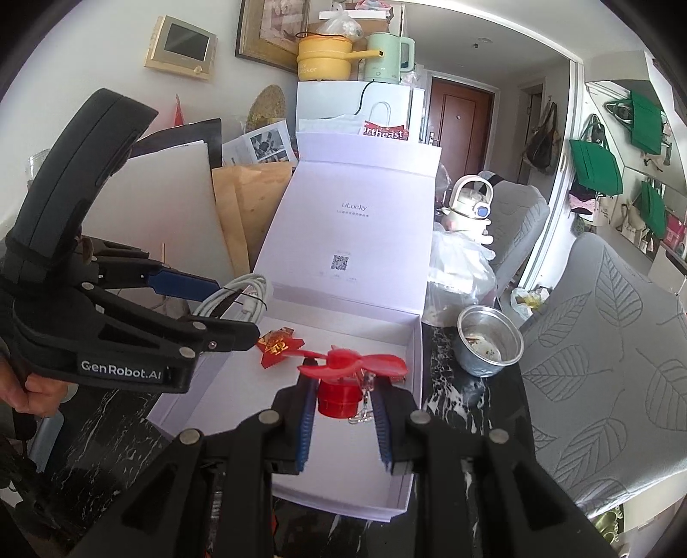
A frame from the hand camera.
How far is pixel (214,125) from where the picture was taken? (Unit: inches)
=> Somewhere near 12.5 in.
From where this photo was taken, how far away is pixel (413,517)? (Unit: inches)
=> Looks like 6.6 in.
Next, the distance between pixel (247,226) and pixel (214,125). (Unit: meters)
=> They're about 0.183 m apart.
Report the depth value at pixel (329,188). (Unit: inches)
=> Maybe 14.6 in.
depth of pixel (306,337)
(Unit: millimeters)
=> Close to 340 mm.
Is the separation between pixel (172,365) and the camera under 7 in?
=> Yes
